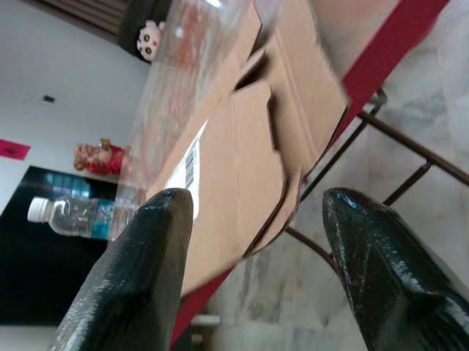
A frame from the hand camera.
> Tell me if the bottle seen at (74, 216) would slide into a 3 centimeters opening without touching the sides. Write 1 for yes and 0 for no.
0
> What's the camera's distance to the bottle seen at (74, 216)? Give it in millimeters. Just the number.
381
